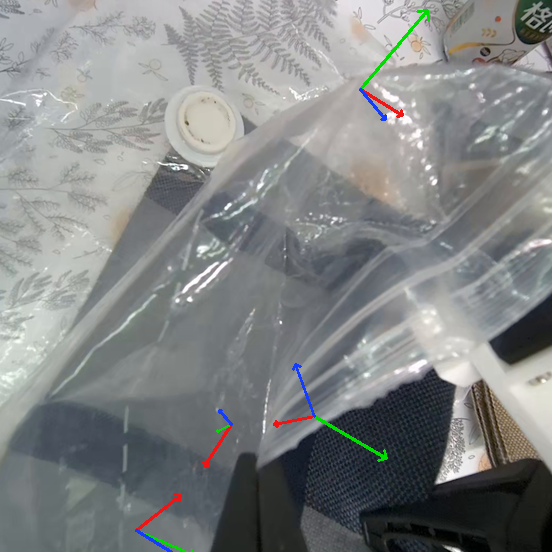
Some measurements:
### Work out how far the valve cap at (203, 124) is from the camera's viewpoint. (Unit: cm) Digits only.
27.2

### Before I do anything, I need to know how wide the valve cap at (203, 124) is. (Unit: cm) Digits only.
5.4

